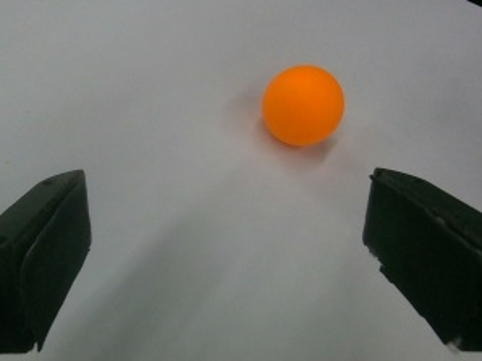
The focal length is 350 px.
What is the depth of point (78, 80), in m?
0.19
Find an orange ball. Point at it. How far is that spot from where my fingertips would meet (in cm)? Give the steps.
Where the fingertips would meet: at (222, 190), depth ~ 11.4 cm
Orange ball: at (303, 109), depth ~ 16.3 cm
Ahead = object depth - fingertip depth = 16.3 - 11.4 = 4.9 cm
Right of the fingertips ~ 4.2 cm
Down from the fingertips ~ -3.4 cm
Total distance = sqrt(ahead**2 + right**2 + down**2) = sqrt(4.9**2 + 4.2**2 + (-3.4)**2) = 7.3 cm
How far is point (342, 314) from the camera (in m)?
0.14
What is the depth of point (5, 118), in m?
0.17
